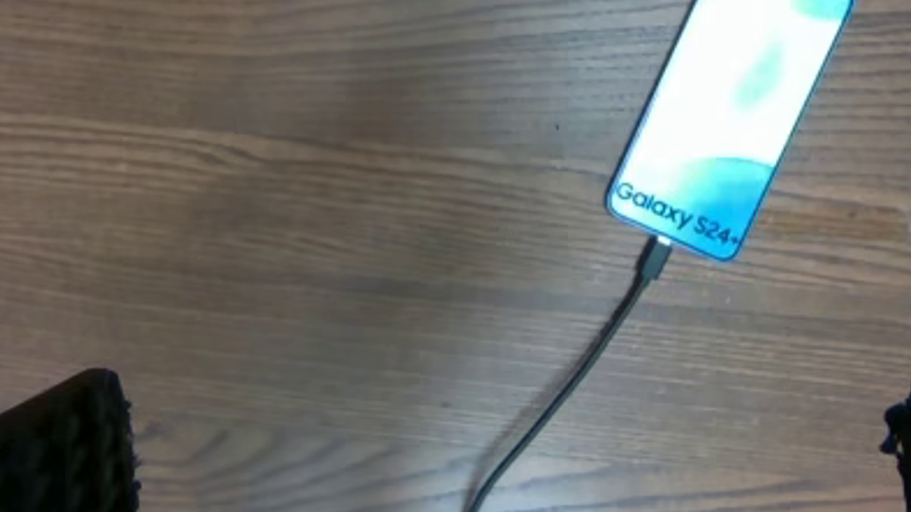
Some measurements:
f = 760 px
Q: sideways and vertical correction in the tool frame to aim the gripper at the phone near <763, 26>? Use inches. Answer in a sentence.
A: In the gripper's own frame, pointing the fingers straight at the phone near <763, 26> calls for a shift of 5.5 inches right and 1.7 inches down.
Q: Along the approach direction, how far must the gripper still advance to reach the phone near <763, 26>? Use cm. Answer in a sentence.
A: The forward offset of the phone near <763, 26> from the gripper's fingertips along the gripper's axis is 30.7 centimetres.
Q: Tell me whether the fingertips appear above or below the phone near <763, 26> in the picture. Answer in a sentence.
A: The fingertips appear below the phone near <763, 26> in the picture.
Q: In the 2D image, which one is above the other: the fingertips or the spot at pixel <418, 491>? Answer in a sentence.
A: The fingertips appear above the spot at pixel <418, 491> in the 2D image.
